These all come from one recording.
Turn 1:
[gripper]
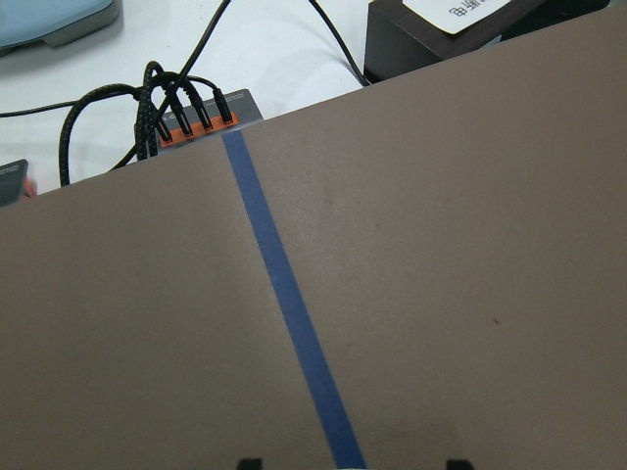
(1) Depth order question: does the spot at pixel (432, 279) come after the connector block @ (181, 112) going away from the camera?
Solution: no
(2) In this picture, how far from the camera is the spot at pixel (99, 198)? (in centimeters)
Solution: about 22.0 centimetres
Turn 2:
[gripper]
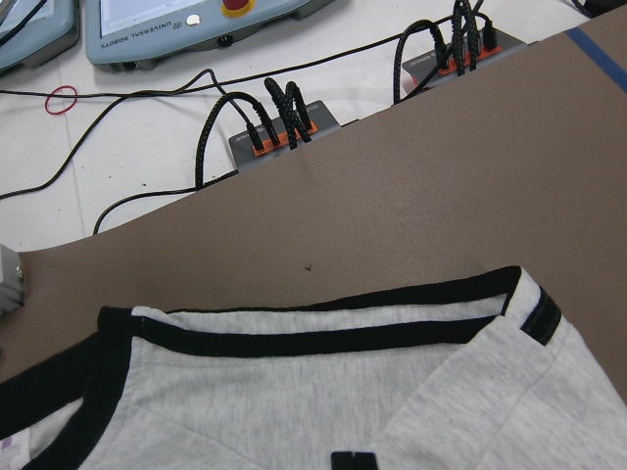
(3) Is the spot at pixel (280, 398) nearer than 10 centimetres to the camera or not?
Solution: no
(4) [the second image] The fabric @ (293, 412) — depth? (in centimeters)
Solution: about 21.1 centimetres
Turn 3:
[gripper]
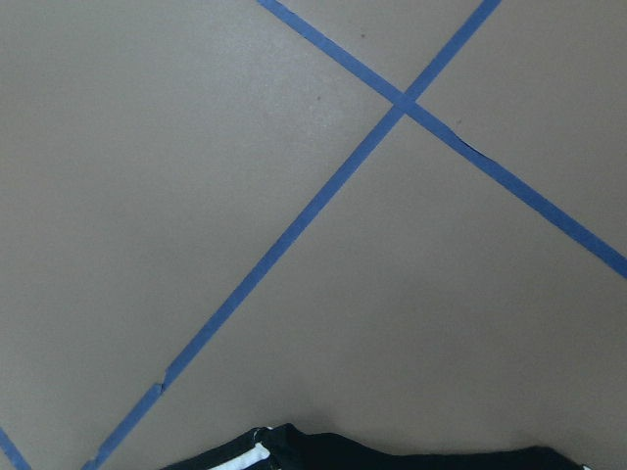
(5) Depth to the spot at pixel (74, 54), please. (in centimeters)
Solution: about 38.9 centimetres
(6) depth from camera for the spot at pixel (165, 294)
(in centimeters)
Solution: about 33.8 centimetres
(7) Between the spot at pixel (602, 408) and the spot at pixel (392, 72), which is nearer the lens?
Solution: the spot at pixel (602, 408)
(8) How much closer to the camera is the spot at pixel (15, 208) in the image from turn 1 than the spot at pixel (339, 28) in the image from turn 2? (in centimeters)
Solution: 26.2 centimetres
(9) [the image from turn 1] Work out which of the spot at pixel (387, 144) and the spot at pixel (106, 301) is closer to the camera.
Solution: the spot at pixel (106, 301)
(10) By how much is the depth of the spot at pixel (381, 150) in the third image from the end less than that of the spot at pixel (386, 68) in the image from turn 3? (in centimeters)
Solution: 9.5 centimetres
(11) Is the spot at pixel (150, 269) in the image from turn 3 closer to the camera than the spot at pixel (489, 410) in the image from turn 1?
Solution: no
